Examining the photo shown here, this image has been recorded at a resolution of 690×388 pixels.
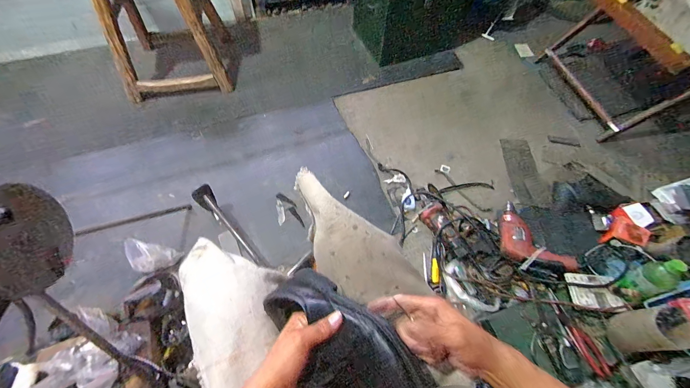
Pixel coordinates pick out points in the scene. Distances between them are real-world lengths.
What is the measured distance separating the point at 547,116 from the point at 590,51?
25.0cm

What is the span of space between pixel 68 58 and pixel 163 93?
49.3 centimetres

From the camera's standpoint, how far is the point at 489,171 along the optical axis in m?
1.005

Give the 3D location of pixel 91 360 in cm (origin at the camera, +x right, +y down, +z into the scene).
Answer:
(-53.4, 35.2, 62.5)

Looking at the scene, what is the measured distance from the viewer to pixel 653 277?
621mm

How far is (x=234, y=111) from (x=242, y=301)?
0.905m

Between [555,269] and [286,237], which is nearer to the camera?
[555,269]

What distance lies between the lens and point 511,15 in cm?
122.3

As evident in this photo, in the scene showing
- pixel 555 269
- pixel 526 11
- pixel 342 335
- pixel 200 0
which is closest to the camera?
pixel 342 335

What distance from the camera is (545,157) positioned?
102.2cm

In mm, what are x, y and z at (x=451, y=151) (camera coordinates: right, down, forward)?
(387, -156, 1080)

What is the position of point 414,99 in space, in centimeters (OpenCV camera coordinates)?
(26.3, -35.8, 112.5)

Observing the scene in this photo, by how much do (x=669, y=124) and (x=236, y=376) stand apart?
1.185 metres

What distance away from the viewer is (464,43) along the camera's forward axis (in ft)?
4.004

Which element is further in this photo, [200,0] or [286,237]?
[200,0]

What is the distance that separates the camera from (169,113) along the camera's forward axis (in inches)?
42.90

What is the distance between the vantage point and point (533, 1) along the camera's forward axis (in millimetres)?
1152

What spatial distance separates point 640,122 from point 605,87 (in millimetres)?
196

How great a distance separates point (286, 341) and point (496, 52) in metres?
1.292

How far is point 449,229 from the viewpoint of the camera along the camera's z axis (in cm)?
83.5

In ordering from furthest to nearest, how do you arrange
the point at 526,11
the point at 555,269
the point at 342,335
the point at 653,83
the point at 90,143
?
the point at 526,11, the point at 90,143, the point at 653,83, the point at 555,269, the point at 342,335

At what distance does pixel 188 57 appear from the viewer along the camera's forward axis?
127.1 cm
